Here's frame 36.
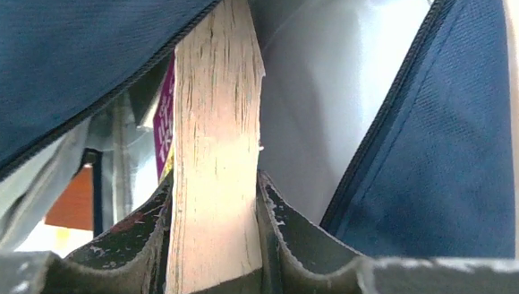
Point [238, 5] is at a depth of 6 in.
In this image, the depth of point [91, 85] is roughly 4 in.
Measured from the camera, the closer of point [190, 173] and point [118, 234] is point [118, 234].
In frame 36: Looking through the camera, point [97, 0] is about 4 in away.
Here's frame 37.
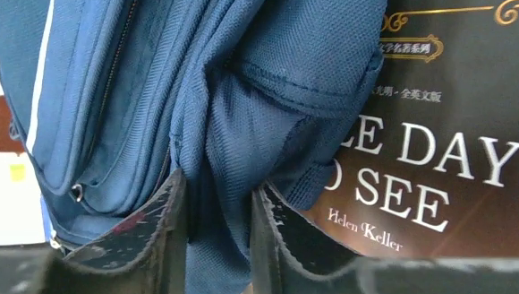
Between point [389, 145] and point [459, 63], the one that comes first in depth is point [459, 63].
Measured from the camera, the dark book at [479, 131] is 5 in away.
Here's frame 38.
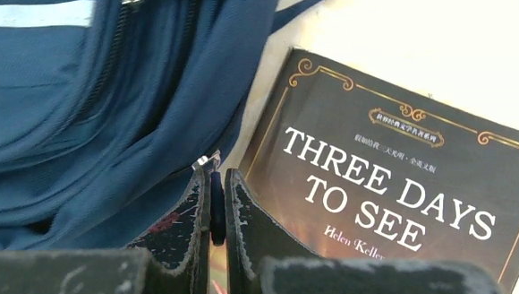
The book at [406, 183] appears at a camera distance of 8 in.
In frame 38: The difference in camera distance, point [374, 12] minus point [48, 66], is 3 in.
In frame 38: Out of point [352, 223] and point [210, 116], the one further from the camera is point [352, 223].
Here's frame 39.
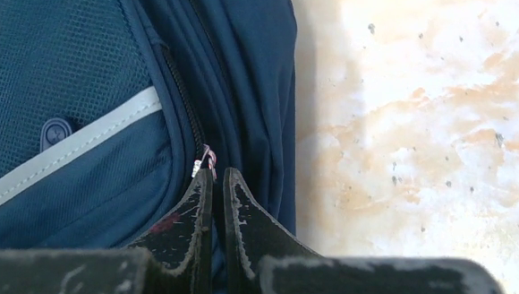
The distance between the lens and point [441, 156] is 8 in.
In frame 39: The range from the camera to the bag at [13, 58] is 6 in.
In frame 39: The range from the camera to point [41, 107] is 6 in.
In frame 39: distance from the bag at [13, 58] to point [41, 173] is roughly 2 in
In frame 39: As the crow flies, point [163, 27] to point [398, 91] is 5 in.
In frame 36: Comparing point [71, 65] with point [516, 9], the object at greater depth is point [516, 9].
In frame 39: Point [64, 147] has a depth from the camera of 6 in.
